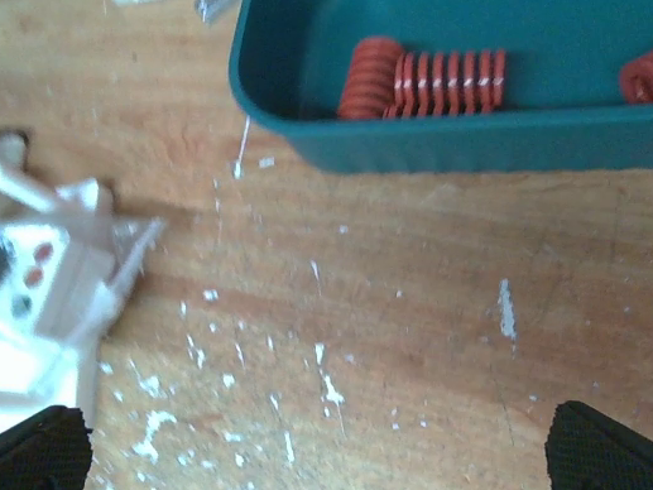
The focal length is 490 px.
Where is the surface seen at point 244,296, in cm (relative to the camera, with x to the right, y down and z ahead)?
(-4.5, 2.8, 26.7)

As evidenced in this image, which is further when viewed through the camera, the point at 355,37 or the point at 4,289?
the point at 355,37

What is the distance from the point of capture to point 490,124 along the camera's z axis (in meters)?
0.19

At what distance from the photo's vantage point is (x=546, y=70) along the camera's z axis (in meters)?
0.26

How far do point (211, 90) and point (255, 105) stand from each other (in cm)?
11.3

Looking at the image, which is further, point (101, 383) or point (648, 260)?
point (101, 383)

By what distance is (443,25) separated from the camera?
28.4 cm

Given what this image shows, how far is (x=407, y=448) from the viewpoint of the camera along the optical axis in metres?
0.21

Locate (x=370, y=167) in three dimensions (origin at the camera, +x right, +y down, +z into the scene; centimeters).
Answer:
(2.2, -3.9, 24.9)

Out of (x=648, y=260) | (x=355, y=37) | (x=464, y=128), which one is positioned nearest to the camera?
(x=464, y=128)

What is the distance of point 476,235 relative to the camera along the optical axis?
0.24 meters

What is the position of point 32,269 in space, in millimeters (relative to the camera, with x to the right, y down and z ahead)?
(-151, 13, 245)

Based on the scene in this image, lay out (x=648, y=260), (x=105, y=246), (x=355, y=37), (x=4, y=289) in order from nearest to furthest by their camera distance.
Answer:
1. (x=648, y=260)
2. (x=4, y=289)
3. (x=105, y=246)
4. (x=355, y=37)

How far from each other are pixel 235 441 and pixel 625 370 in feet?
0.58

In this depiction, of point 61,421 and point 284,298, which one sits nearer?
point 61,421

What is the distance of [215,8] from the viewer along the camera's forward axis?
34.8cm

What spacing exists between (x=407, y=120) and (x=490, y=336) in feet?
0.34

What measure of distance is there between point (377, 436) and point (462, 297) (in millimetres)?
75

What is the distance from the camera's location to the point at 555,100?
24.7cm

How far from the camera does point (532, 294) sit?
222 millimetres

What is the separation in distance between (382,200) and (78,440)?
19.7 centimetres

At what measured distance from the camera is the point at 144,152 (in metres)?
0.33

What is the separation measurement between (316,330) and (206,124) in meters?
0.16
